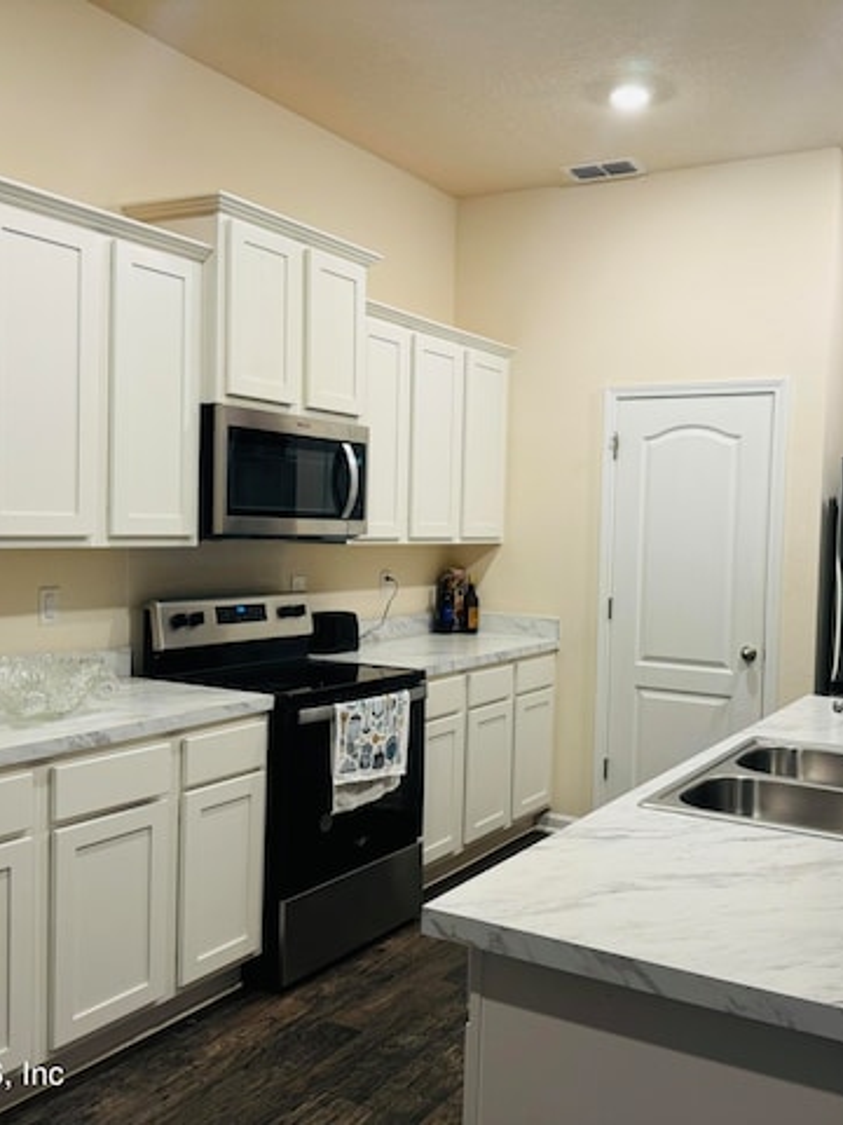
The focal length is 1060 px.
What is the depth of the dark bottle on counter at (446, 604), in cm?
485.5
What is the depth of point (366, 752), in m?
3.344
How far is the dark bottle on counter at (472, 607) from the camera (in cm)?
488.3
